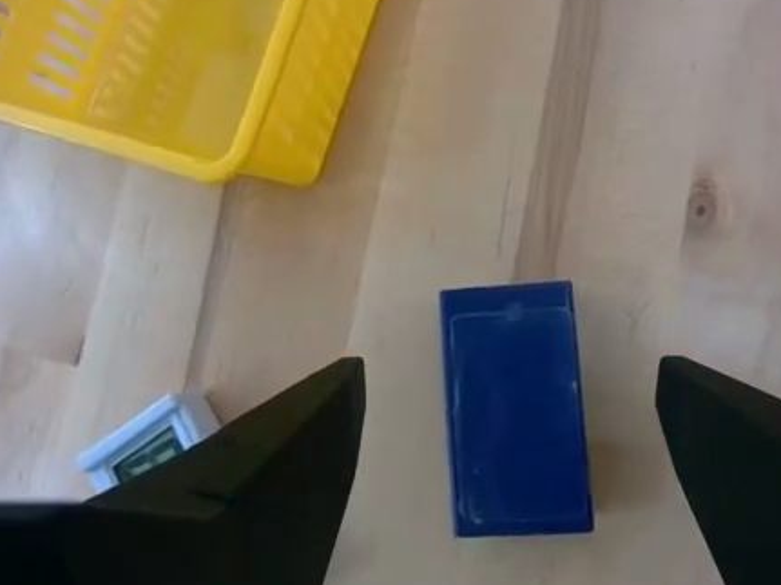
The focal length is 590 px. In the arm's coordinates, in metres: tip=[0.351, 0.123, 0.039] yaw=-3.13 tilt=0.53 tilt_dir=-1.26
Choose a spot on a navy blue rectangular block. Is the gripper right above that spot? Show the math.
Navy blue rectangular block: pixel (519, 466)
Where the gripper would land: (527, 375)
Offset right in the picture ≈ -0.002 m
Offset up in the picture ≈ -0.021 m
Picture right, in the arm's axes = (cos(yaw), sin(yaw)) = (cos(-3.13), sin(-3.13)) = (-1.000, -0.012)
Picture up, in the arm's axes = (-sin(yaw), cos(yaw)) = (0.012, -1.000)
Move = offset right × picture right + offset up × picture up = -0.002 × (-1.000, -0.012) + (-0.021) × (0.012, -1.000) = (0.002, 0.021) m
Target = tip + move = (0.351, 0.123) + (0.002, 0.021) = (0.353, 0.144) m
Distance to move = √(0.002² + 0.021²) = 0.021 m
Lined up (within 0.02 m)? 0.021 ≥ 0.02, so no
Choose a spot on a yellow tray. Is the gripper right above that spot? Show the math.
Yellow tray: pixel (160, 51)
Where the gripper would land: (527, 375)
Offset right in the picture ≈ -0.116 m
Offset up in the picture ≈ 0.102 m
Picture right, in the arm's axes = (cos(yaw), sin(yaw)) = (cos(-3.13), sin(-3.13)) = (-1.000, -0.012)
Picture up, in the arm's axes = (-sin(yaw), cos(yaw)) = (0.012, -1.000)
Move = offset right × picture right + offset up × picture up = -0.116 × (-1.000, -0.012) + 0.102 × (0.012, -1.000) = (0.117, -0.101) m
Target = tip + move = (0.351, 0.123) + (0.117, -0.101) = (0.468, 0.022) m
Distance to move = √(0.117² + (-0.101)²) = 0.155 m
Lined up (within 0.02 m)? 0.155 ≥ 0.02, so no
